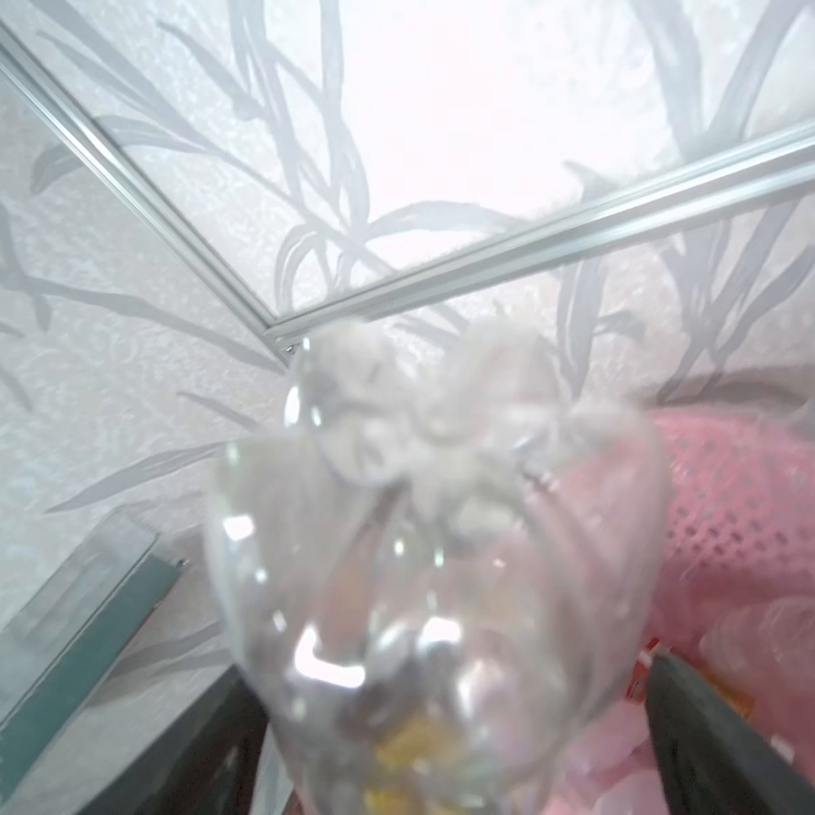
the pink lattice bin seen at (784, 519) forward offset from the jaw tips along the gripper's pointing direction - 20.1 cm
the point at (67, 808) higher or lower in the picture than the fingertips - lower
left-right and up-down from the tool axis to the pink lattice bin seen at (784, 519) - right 24.5 cm, down 12.9 cm
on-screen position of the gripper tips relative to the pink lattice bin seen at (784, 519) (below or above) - below
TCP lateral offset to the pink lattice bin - right 24.5 cm
